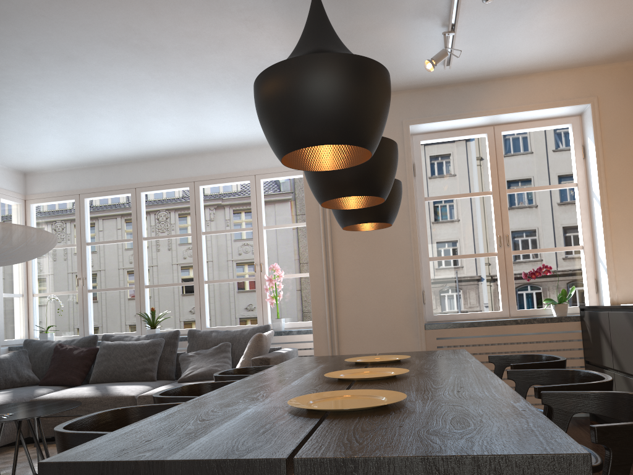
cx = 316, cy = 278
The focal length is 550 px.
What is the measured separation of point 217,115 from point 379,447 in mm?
4350

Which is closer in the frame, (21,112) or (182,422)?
(182,422)

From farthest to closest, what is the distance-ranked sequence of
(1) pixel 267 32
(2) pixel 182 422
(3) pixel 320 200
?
(1) pixel 267 32
(3) pixel 320 200
(2) pixel 182 422

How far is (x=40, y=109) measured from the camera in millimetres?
4548

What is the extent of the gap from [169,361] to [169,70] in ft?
8.54

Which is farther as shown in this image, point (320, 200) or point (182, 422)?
point (320, 200)

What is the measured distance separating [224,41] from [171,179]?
2.62m

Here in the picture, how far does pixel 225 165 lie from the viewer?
5904 mm

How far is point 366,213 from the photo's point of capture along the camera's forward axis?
2.85 metres

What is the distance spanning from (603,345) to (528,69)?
2222 mm

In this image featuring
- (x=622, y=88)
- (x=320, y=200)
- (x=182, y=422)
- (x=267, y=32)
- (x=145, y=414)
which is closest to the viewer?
(x=182, y=422)

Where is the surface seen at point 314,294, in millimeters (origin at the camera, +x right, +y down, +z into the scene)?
(-19, 138, 4686)

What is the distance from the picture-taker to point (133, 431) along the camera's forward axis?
4.64 ft

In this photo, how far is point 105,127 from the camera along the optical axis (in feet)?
16.5

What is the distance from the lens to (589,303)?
4.51 meters

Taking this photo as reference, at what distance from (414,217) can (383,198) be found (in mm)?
2365

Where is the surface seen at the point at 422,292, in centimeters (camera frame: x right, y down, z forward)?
(92, 12, 477)

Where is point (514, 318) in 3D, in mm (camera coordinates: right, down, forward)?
(1675, 334, 4621)

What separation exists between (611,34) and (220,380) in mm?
3580

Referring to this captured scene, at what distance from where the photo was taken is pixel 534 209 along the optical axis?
49334 millimetres

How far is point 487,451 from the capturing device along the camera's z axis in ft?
3.32

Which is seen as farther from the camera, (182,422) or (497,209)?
(497,209)

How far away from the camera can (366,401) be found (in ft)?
5.43
